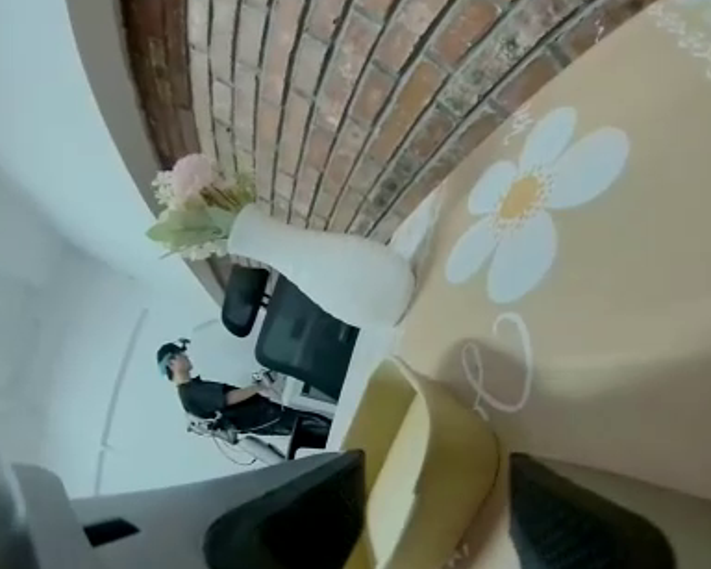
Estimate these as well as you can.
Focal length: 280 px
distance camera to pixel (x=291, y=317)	48.1 inches.
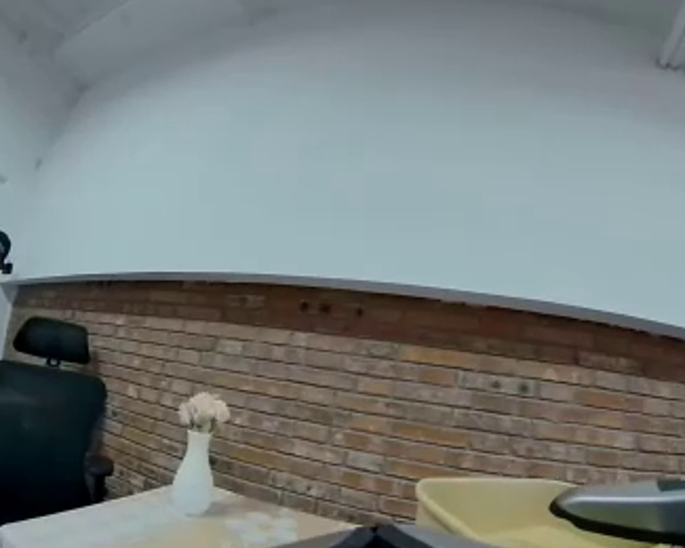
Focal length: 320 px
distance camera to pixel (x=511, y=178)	36.4 inches.
